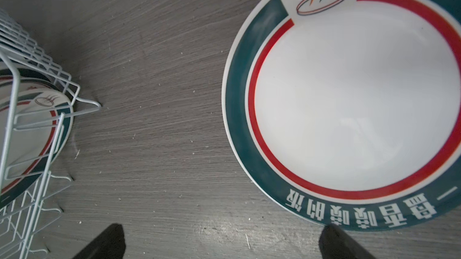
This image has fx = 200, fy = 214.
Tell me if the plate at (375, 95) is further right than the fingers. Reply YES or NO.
YES
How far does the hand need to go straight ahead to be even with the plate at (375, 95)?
Approximately 8.4 centimeters
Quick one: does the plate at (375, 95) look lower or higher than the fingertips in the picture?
Higher
